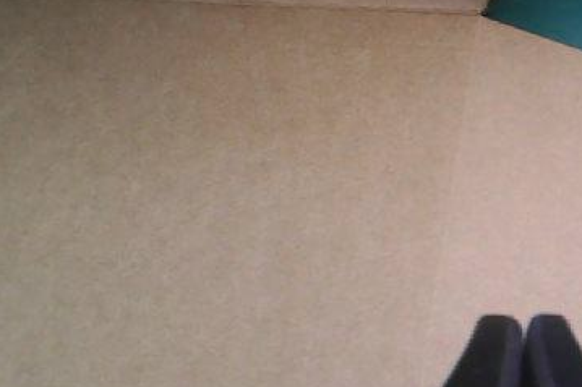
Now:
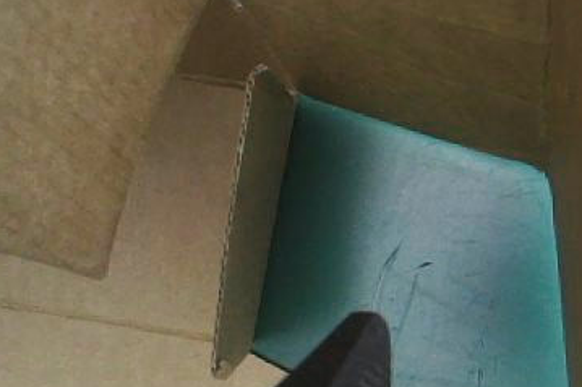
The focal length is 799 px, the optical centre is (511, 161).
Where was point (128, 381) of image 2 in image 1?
[203, 96]
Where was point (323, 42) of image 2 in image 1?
out of view
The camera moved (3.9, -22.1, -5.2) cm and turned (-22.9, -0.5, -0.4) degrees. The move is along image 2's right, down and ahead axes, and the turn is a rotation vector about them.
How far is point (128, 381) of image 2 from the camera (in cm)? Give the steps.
Same point in image 1: (203, 96)
Lens distortion: small
With the camera's turn undone = (203, 96) rotated by (22.9, 0.5, 0.4) degrees = (175, -257)
Disparity in y = -257 - 381 = -638 px
Pixels from centre = -257 - 161 = -418 px
Depth = (focal length * move down - pixels from centre * move ahead) / disparity = (799 * (-22.1) - (-418) * (-5.2)) / (-638) = (-17657.9 - 2173.6) / (-638) = -19831.5 / (-638) = 31.1 cm
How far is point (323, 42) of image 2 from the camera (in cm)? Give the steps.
Same point in image 1: out of view, so can't triangulate
Depth by eye: about 26.8 cm
